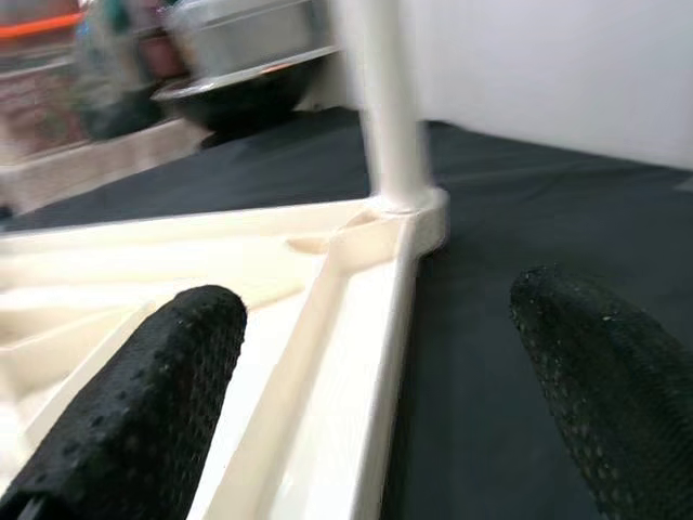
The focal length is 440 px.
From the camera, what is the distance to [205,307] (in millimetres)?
83

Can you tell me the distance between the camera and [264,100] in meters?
0.854

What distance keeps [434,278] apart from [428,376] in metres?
0.086

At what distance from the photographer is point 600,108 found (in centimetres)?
40.3

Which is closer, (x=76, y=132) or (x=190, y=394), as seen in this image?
(x=190, y=394)

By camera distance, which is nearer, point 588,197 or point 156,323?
point 156,323

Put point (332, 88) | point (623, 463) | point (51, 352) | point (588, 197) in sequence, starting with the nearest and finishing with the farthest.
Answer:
point (623, 463)
point (51, 352)
point (588, 197)
point (332, 88)

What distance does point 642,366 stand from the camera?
6.3cm

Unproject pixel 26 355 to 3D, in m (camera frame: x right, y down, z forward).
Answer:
(-0.192, 0.056, 0.255)

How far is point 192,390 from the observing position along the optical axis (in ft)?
0.231

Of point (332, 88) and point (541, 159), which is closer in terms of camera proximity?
point (541, 159)

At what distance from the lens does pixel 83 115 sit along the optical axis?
964 millimetres

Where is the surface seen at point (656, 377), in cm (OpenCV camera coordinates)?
(4.2, 1.6, 6.1)

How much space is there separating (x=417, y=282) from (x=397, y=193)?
0.203ft

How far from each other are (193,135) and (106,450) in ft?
2.993

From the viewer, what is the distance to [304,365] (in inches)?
8.59

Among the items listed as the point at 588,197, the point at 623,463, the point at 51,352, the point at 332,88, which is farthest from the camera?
the point at 332,88

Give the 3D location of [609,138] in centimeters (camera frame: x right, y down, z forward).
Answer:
(23.8, -11.5, 40.6)

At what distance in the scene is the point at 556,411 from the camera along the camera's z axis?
85 millimetres

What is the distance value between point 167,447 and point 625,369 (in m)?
0.068

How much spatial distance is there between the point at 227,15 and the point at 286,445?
81.8 cm

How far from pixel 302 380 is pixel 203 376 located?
14.3cm

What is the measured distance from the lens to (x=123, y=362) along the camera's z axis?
66 mm
